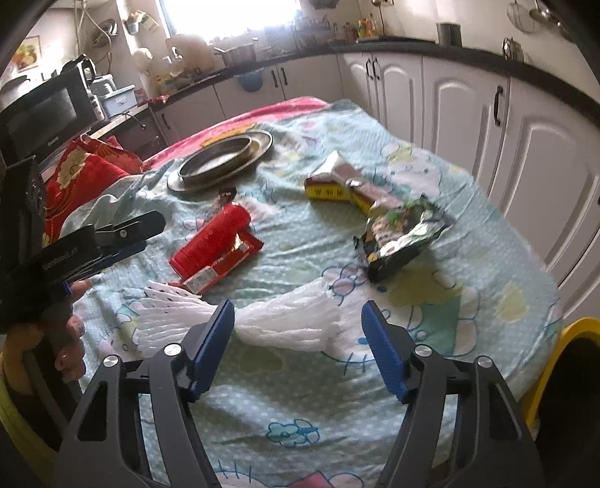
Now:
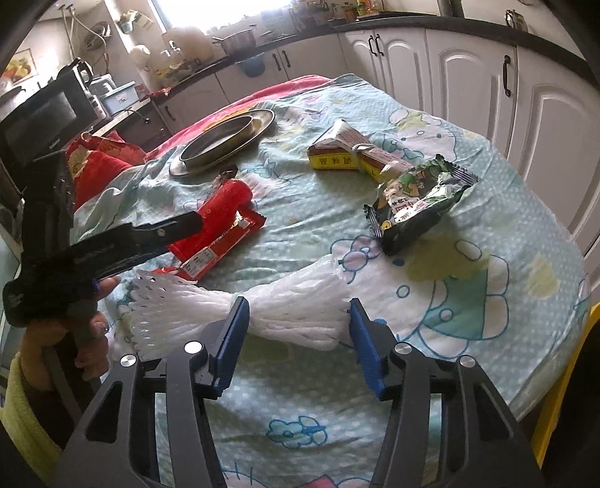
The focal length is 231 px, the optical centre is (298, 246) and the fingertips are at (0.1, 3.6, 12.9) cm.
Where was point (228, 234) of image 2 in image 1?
[229, 256]
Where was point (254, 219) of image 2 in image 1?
[253, 243]
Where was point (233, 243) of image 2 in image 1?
[233, 264]
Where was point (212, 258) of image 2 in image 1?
[214, 277]
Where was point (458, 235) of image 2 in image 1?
[436, 266]
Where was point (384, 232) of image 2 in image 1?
[370, 263]
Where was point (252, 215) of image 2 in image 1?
[250, 239]
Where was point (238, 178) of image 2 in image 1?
[237, 201]
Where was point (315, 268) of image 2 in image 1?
[308, 287]
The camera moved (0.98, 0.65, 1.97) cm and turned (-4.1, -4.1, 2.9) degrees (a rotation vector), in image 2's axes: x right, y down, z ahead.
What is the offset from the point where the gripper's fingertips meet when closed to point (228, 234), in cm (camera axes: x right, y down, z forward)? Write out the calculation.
Match in image 1: (229, 256)
Lens distortion: small
Without the rotation = (229, 256) rotated by (4.1, 4.1, -2.9) degrees = (247, 242)
Shift in x = 247 − 228 = 19 px
Pixels from centre = 247 − 298 = -51 px
Depth = (focal length × move right − pixels from centre × move ahead) / shift = (231 × 0.98 − (-51) × 1.97) / 19 = (226.38 − (-100.47)) / 19 = 326.85 / 19 = 17.2 cm
Right of the camera ≈ -5.4 cm
Down from the camera ≈ -0.9 cm
From the fingertips = (right, down, depth) − fingertips = (-5.4, -0.9, 17.2) − (0.1, 3.6, 12.9) = (-5.5, -4.5, 4.3) cm
If I closed now, would that point be between the fingertips? no
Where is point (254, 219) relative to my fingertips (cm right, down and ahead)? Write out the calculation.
Match in image 1: (253, 243)
Lens distortion: small
Without the rotation = (253, 243) rotated by (4.1, 4.1, -2.9) degrees = (269, 228)
Shift in x = 269 − 254 = 15 px
Pixels from centre = 269 − 298 = -29 px
Depth = (focal length × move right − pixels from centre × move ahead) / shift = (231 × 0.98 − (-29) × 1.97) / 15 = (226.38 − (-57.13)) / 15 = 283.51 / 15 = 18.9 cm
Right of the camera = (x − centre x) × depth / focal length = (254 − 298) × 18.9 / 231 = -3.6 cm
Down from the camera = (y − centre y) × depth / focal length = (219 − 246) × 18.9 / 231 = -2.2 cm
From the fingertips = (right, down, depth) − fingertips = (-3.6, -2.2, 18.9) − (0.1, 3.6, 12.9) = (-3.7, -5.8, 6.0) cm
If I closed now, would that point be between the fingertips? no
